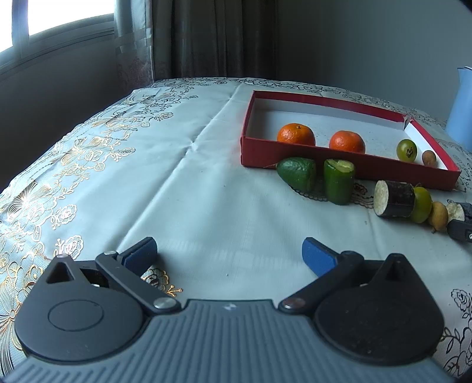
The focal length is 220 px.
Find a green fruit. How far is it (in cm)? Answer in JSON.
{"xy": [297, 172], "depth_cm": 19.2}
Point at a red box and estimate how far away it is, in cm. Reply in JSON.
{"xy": [382, 128], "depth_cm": 32.5}
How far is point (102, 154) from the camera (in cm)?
26.3
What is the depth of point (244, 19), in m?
0.889
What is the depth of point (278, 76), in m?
1.202
